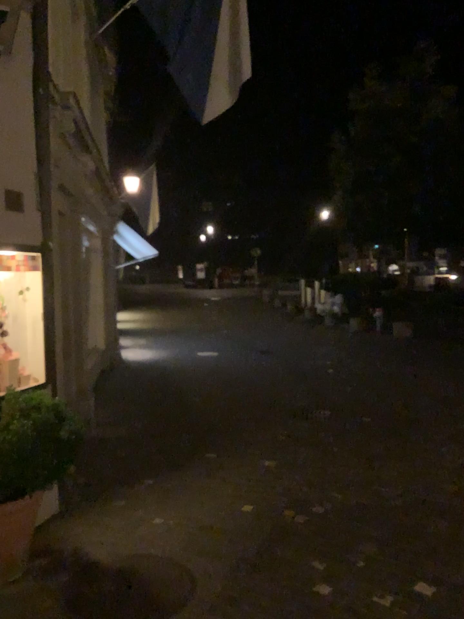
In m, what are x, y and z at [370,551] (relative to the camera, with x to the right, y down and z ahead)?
(0.83, 1.48, 3.11)

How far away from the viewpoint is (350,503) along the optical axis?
3809mm

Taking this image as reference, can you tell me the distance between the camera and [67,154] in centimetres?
447

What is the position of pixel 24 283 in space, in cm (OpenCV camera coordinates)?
(-144, -14, 361)

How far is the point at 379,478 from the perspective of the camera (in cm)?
428

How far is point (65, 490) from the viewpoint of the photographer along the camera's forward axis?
400cm

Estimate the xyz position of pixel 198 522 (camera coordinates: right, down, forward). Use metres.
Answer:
(-0.22, 1.49, 3.54)

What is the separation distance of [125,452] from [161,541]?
5.94 feet

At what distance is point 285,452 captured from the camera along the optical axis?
495cm

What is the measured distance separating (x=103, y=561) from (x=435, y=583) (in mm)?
1854

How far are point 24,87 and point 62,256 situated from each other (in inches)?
54.5

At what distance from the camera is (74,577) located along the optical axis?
288 centimetres

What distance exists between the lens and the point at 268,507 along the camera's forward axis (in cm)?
376

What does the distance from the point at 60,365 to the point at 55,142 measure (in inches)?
70.8

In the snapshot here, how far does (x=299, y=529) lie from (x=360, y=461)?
1.46m

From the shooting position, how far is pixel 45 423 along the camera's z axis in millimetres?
2785

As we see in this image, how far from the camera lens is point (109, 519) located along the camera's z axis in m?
3.59
